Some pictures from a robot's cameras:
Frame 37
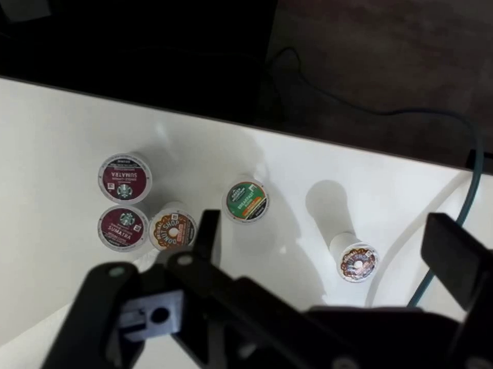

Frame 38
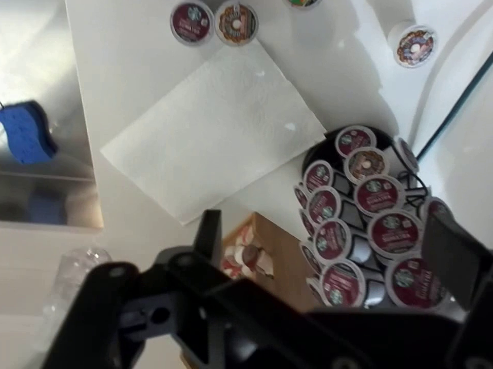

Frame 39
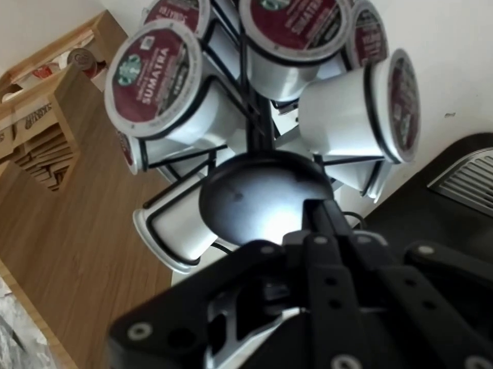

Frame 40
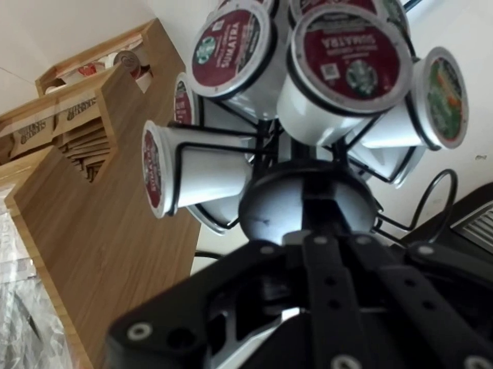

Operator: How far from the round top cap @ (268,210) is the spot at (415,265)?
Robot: Roughly 7.4 cm.
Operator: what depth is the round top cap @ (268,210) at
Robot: I'd say 17.6 cm.
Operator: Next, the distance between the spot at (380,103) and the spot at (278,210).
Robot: Approximately 6.6 cm.
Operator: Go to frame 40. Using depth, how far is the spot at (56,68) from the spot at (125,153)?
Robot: Roughly 25.7 cm.
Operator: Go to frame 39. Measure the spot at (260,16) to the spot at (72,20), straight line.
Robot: 37.6 cm or so.
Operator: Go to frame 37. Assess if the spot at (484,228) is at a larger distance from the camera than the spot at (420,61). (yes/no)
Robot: no
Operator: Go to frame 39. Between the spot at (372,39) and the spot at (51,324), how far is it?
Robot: I get 25.1 cm.
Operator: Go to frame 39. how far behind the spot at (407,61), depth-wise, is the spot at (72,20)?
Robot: That's about 27.9 cm.
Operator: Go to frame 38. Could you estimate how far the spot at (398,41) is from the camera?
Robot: It's roughly 42.3 cm from the lens.
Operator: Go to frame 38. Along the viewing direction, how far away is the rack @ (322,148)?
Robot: Maybe 53.4 cm.
